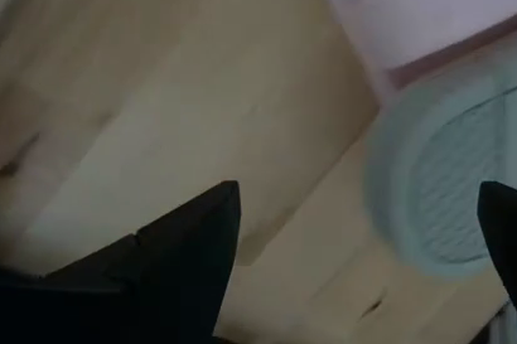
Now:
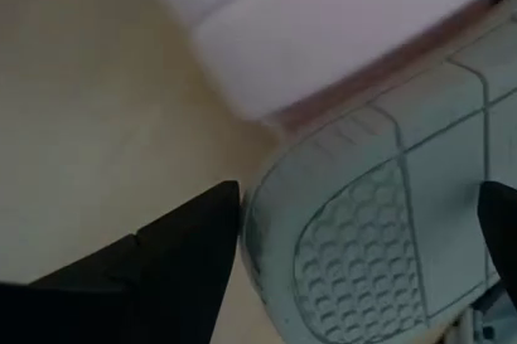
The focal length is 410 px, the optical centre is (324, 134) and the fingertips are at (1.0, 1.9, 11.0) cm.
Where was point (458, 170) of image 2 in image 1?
out of view
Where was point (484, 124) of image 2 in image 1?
out of view
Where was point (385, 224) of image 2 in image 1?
[484, 149]
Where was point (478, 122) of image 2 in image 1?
out of view
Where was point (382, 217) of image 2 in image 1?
[482, 143]
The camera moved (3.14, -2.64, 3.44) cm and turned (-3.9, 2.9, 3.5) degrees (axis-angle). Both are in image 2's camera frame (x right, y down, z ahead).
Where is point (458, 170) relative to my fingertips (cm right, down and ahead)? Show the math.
In image 1: out of view, so can't triangulate
Depth by eye ≈ 10.2 cm
Right of the camera = (x - centre x) · depth / focal length = (458 - 324) · 10.2 / 410 = 3.3 cm
Down from the camera = (y - centre y) · depth / focal length = (170 - 134) · 10.2 / 410 = 0.9 cm
From the fingertips = (right, down, depth) - fingertips = (3.3, 0.9, 10.2) - (1.0, 1.9, 11.0) = (2.3, -1.0, -0.8) cm
Is that point where the fingertips would close? maybe
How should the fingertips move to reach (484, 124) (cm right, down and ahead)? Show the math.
In image 1: out of view, so can't triangulate
Depth by eye ≈ 9.9 cm
Right of the camera = (x - centre x) · depth / focal length = (484 - 324) · 9.9 / 410 = 3.9 cm
Down from the camera = (y - centre y) · depth / focal length = (124 - 134) · 9.9 / 410 = -0.2 cm
From the fingertips = (right, down, depth) - fingertips = (3.9, -0.2, 9.9) - (1.0, 1.9, 11.0) = (2.9, -2.1, -1.1) cm
Is that point where the fingertips would close? no
